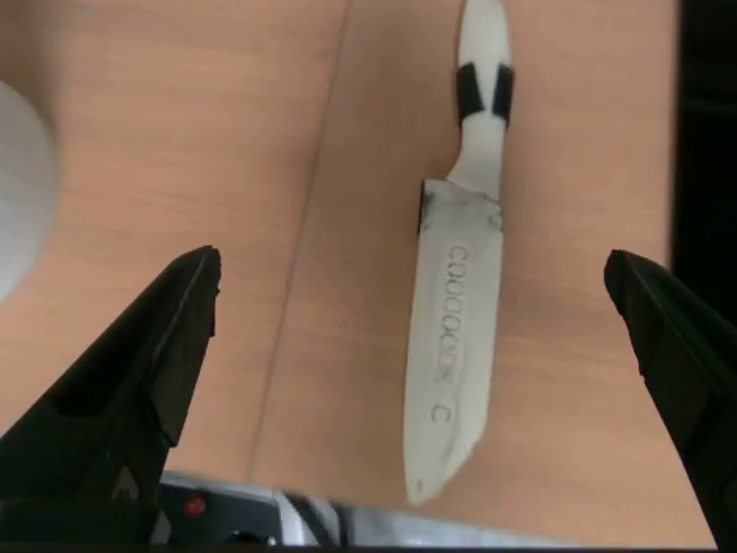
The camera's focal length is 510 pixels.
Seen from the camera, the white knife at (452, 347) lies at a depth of 26.0 centimetres.
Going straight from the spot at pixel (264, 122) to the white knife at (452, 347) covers 17.6 centimetres.
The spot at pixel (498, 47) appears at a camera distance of 29.7 centimetres.
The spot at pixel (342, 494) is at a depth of 25.9 centimetres.
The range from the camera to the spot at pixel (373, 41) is 32.5 centimetres.
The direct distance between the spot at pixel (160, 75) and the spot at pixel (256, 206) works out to 11.3 centimetres.
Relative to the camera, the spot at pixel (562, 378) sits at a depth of 26.5 centimetres.
